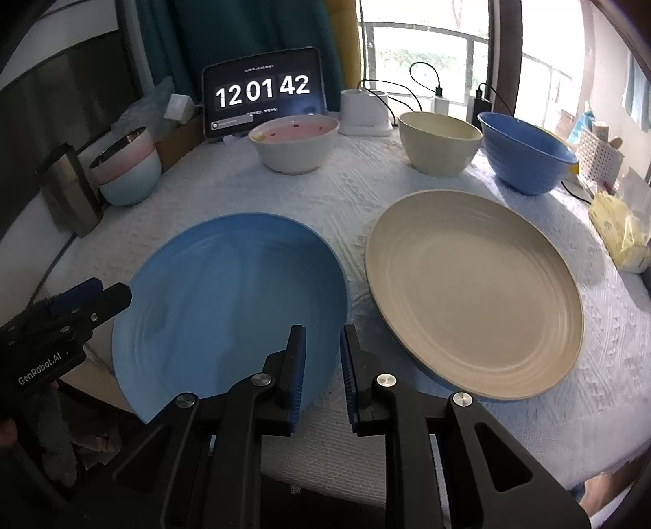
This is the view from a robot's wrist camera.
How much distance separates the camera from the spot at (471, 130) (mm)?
Roughly 271 mm from the viewpoint.

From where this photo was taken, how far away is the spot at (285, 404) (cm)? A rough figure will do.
About 7 cm.

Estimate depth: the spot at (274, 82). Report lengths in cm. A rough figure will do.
I'd say 39 cm.

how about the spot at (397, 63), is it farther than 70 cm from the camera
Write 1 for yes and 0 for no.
1

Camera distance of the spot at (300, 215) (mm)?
The spot at (300, 215) sits about 256 mm away.

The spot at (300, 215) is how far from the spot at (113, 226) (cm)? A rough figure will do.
31 cm

